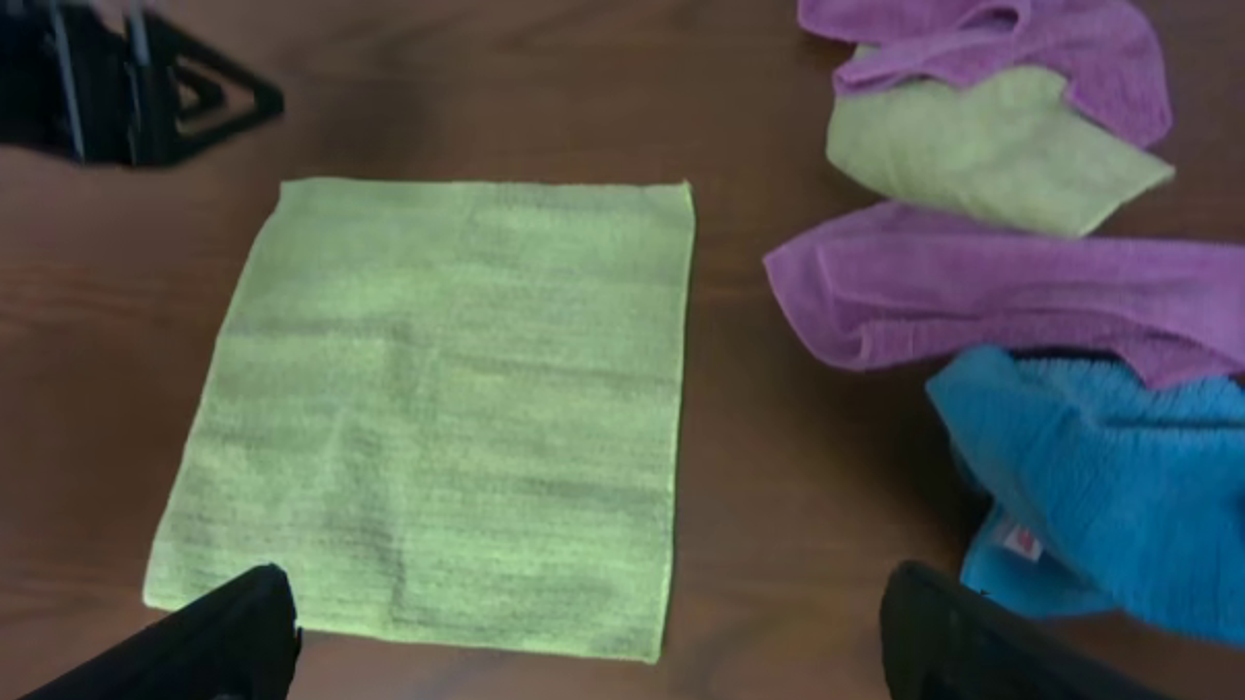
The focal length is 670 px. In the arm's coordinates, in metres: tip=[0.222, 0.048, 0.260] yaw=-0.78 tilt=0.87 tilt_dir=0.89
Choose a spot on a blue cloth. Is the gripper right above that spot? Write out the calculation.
Blue cloth: at (1105, 457)
Spot straight below the gripper: (642, 663)
Offset right in the picture ≈ 0.213 m
Offset up in the picture ≈ 0.083 m
Picture right, in the arm's axes = (cos(yaw), sin(yaw)) = (cos(-0.78), sin(-0.78)) = (0.711, -0.703)
Picture up, in the arm's axes = (-sin(yaw), cos(yaw)) = (0.703, 0.711)
Move = offset right × picture right + offset up × picture up = 0.213 × (0.711, -0.703) + 0.083 × (0.703, 0.711) = (0.210, -0.091) m
Target = tip + move = (0.222, 0.048) + (0.210, -0.091) = (0.432, -0.043) m
Distance to move = √(0.210² + (-0.091)²) = 0.229 m
Lined up (within 0.02 m)? 0.229 ≥ 0.02, so no
